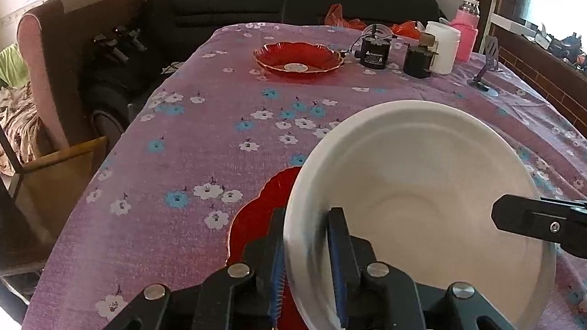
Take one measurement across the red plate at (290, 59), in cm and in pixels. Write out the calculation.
True size ≈ 15.9 cm
Opposite edges: (255, 58), (342, 61)
Size in pixels = √((342 - 255)² + (61 - 58)²) = 87 px
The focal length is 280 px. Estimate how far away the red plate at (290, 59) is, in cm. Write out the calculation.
Distance from the camera = focal length · true size / size in pixels = 280 · 15.9 / 87 = 51.2 cm
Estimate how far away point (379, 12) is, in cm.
147.6
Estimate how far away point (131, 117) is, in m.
1.084
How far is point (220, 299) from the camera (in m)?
0.062
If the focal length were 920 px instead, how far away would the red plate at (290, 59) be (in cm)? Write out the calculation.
Distance from the camera = focal length · true size / size in pixels = 920 · 15.9 / 87 = 168.1 cm
